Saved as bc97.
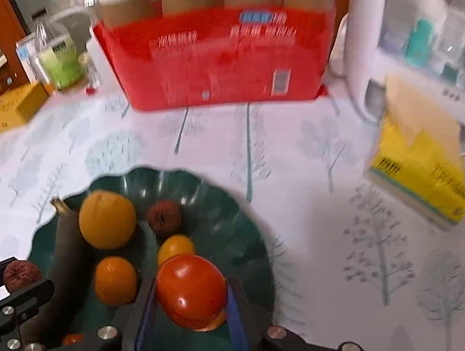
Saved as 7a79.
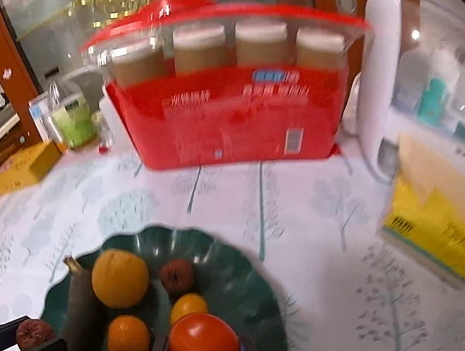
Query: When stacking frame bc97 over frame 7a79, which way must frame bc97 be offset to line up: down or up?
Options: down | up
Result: down
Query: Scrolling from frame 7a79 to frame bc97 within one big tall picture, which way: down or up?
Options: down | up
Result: down
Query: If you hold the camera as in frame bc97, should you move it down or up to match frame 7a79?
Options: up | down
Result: up
